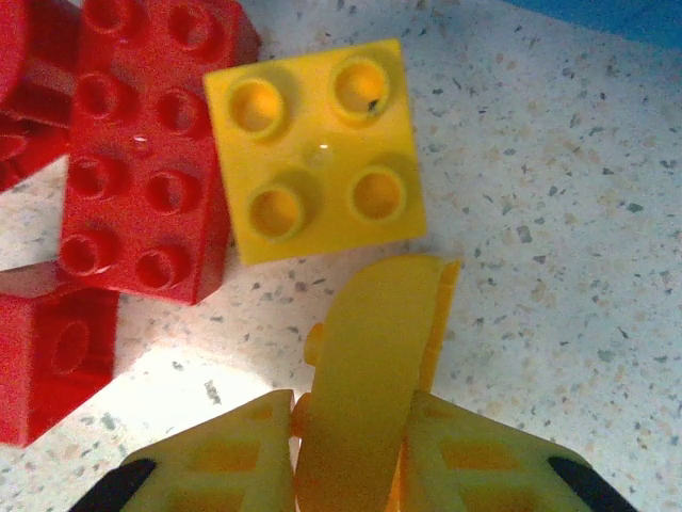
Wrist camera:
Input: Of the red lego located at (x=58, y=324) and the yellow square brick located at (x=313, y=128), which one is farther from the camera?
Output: red lego
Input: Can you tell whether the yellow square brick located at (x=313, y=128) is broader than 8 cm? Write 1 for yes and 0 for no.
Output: 0
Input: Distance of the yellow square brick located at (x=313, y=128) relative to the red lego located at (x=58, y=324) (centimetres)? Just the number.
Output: 7.0
